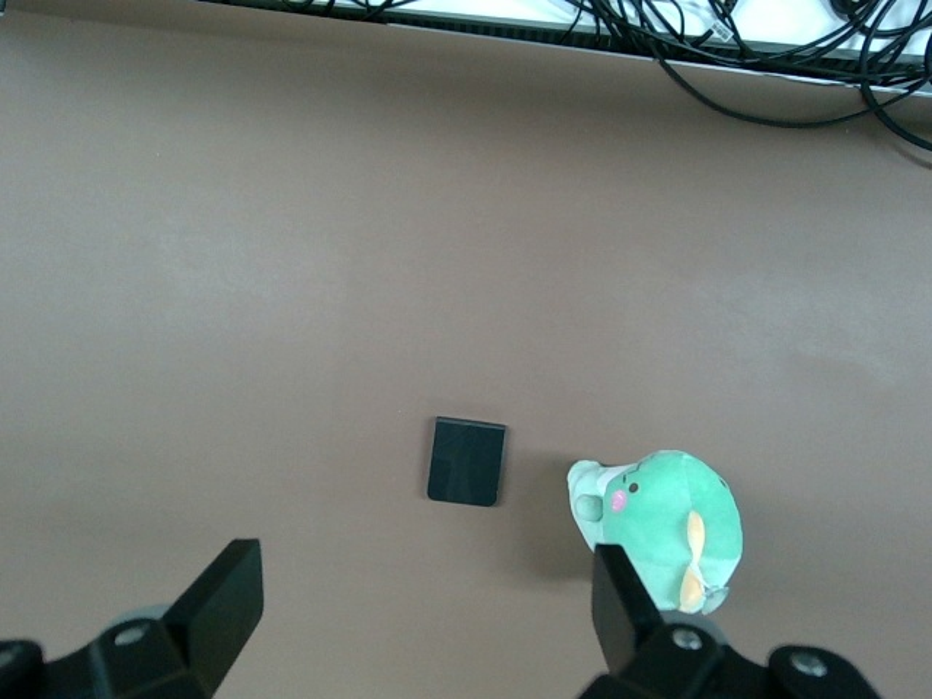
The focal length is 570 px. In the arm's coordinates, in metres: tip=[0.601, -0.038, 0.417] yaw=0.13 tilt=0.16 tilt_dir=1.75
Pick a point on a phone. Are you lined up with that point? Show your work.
Phone: at (468, 455)
Spot straight below the gripper: (459, 426)
Offset right in the image ≈ 0.008 m
Offset up in the image ≈ -0.030 m
Image right, in the arm's axes = (cos(yaw), sin(yaw)) = (cos(0.13), sin(0.13)) = (0.992, 0.130)
Image up, in the arm's axes = (-sin(yaw), cos(yaw)) = (-0.130, 0.992)
Move = offset right × image right + offset up × image up = 0.008 × (0.992, 0.130) + (-0.030) × (-0.130, 0.992) = (0.012, -0.029) m
New position = tip + move = (0.601, -0.038) + (0.012, -0.029) = (0.613, -0.067) m
Length of the move = √(0.012² + (-0.029)²) = 0.031 m
Lined up (within 0.02 m)? 0.031 ≥ 0.02, so no
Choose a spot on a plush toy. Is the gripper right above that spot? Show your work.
Plush toy: at (664, 506)
Spot straight below the gripper: (459, 426)
Offset right in the image ≈ 0.153 m
Offset up in the image ≈ -0.046 m
Image right, in the arm's axes = (cos(yaw), sin(yaw)) = (cos(0.13), sin(0.13)) = (0.992, 0.130)
Image up, in the arm's axes = (-sin(yaw), cos(yaw)) = (-0.130, 0.992)
Move = offset right × image right + offset up × image up = 0.153 × (0.992, 0.130) + (-0.046) × (-0.130, 0.992) = (0.158, -0.026) m
New position = tip + move = (0.601, -0.038) + (0.158, -0.026) = (0.759, -0.064) m
Length of the move = √(0.158² + (-0.026)²) = 0.160 m
Lined up (within 0.02 m)? 0.160 ≥ 0.02, so no
